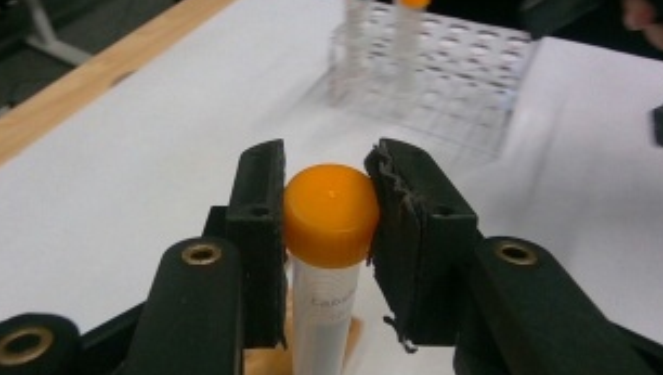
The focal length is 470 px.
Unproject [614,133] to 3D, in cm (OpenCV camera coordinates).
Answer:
(23.5, -4.6, 41.5)

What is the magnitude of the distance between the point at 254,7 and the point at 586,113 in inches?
15.21

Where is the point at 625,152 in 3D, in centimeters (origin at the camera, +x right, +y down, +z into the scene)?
(23.4, -2.8, 39.8)

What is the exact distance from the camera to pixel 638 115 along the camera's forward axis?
43.1 cm

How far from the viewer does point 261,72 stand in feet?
1.577

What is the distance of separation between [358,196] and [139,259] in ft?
0.901

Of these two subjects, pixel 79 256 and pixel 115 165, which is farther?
pixel 115 165

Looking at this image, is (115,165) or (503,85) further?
(115,165)

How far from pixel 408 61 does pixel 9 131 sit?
15.59 inches

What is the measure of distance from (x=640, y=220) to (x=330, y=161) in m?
0.224

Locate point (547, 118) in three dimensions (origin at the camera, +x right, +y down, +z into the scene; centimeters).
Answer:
(18.8, -6.2, 43.1)

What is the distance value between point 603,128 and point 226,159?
32.1cm

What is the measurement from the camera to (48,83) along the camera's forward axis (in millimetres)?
1495

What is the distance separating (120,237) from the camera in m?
0.334

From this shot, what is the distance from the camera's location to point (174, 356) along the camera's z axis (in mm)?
52

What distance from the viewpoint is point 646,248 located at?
1.101ft

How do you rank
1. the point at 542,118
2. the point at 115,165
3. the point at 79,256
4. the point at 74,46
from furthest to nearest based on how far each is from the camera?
the point at 74,46, the point at 542,118, the point at 115,165, the point at 79,256

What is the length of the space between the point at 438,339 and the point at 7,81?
1.867 meters

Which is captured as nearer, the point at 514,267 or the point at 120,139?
the point at 514,267

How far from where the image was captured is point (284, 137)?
41.0 centimetres

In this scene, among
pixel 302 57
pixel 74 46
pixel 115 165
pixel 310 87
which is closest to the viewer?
pixel 115 165

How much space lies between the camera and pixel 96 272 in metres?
0.314

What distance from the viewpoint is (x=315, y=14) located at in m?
0.564
